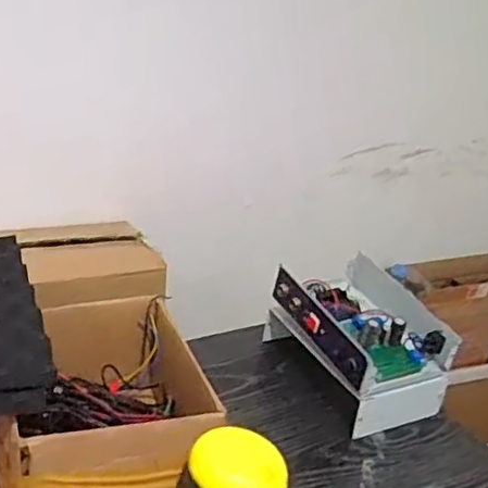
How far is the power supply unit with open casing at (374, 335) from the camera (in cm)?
87.3
